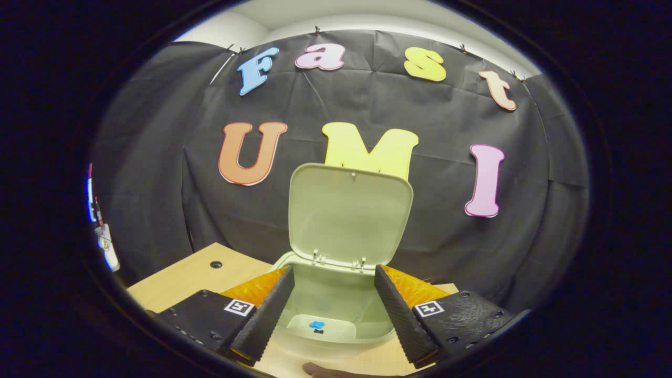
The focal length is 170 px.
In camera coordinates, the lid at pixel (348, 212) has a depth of 26 centimetres.
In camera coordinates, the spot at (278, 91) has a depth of 58 centimetres.
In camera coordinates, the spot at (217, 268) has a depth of 48 centimetres.
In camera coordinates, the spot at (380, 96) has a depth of 53 centimetres.
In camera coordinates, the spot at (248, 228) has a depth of 63 centimetres.
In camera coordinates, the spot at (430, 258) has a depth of 54 centimetres.
